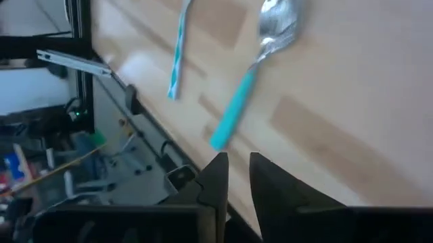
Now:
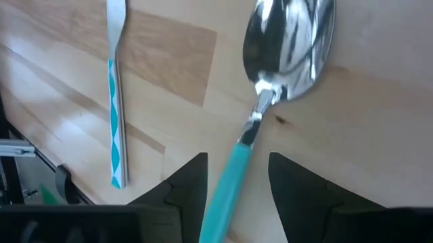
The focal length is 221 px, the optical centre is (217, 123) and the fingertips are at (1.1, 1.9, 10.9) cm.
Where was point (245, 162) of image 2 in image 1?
[250, 82]
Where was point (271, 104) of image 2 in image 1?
[270, 52]
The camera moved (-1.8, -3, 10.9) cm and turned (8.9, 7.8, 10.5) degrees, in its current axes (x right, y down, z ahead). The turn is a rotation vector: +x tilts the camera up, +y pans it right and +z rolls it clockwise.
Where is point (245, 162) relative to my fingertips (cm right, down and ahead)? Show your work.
In image 1: (250, 82)
Lens distortion: small
Corrected for the turn = (250, 82) rotated by (-8.9, -7.8, -10.5) degrees = (215, 114)
Parallax in y = 114 - 162 = -48 px
Pixels from centre = 114 - 123 = -9 px
Depth = (focal length * move down - pixels from centre * move ahead) / parallax = (221 * (-3) - (-9) * 10.9) / (-48) = (-663 - (-98.1)) / (-48) = -564.9 / (-48) = 11.8 cm
Right of the camera = (x - centre x) * depth / focal length = (245 - 217) * 11.8 / 221 = 1.5 cm
Down from the camera = (y - centre y) * depth / focal length = (162 - 123) * 11.8 / 221 = 2.1 cm
Offset = (right, down, depth) - fingertips = (1.5, 2.1, 11.8) - (1.1, 1.9, 10.9) = (0.4, 0.2, 0.9) cm
Between the fingers? maybe
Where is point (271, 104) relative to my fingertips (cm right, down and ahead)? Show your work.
In image 1: (270, 52)
Lens distortion: small
Corrected for the turn = (270, 52) rotated by (-8.9, -7.8, -10.5) degrees = (228, 84)
Parallax in x = 228 - 271 = -43 px
Pixels from centre = 228 - 217 = 11 px
Depth = (focal length * move right - pixels from centre * move ahead) / parallax = (221 * (-1.8) - 11 * 10.9) / (-43) = (-397.8 - 119.9) / (-43) = -517.7 / (-43) = 12.0 cm
Right of the camera = (x - centre x) * depth / focal length = (271 - 217) * 12.0 / 221 = 2.9 cm
Down from the camera = (y - centre y) * depth / focal length = (104 - 123) * 12.0 / 221 = -1.0 cm
Offset = (right, down, depth) - fingertips = (2.9, -1.0, 12.0) - (1.1, 1.9, 10.9) = (1.8, -2.9, 1.1) cm
Between the fingers? no
